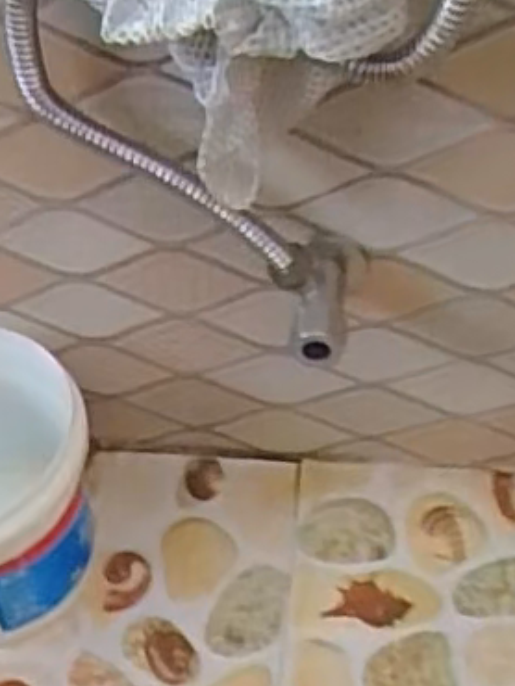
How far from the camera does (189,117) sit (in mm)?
534

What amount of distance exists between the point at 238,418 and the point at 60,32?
31.1 centimetres

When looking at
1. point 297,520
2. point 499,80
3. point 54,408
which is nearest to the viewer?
point 499,80

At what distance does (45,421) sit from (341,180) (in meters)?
0.236

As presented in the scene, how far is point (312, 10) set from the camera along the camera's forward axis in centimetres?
40.1

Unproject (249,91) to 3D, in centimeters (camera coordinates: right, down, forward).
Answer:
(-0.4, -11.0, 45.7)

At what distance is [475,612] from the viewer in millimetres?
665

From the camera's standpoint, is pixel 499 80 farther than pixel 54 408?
No

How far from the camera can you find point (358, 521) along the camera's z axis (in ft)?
2.317

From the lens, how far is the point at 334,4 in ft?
1.303

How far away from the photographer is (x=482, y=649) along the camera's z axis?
2.123ft

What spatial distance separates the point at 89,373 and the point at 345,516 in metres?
0.198

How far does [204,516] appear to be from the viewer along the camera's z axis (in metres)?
0.718

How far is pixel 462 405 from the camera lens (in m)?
0.679

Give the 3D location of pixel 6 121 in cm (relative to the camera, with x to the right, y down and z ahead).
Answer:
(-13.3, -11.7, 54.2)

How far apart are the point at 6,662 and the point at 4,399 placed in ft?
0.561

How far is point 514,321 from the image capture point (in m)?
0.619

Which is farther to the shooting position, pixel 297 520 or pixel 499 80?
pixel 297 520

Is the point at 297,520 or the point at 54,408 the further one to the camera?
the point at 297,520

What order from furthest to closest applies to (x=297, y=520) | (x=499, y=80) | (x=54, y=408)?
(x=297, y=520) > (x=54, y=408) > (x=499, y=80)

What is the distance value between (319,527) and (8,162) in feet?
1.052

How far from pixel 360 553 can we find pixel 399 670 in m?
0.083

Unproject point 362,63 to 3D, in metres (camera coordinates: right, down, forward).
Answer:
(0.044, -0.118, 0.442)
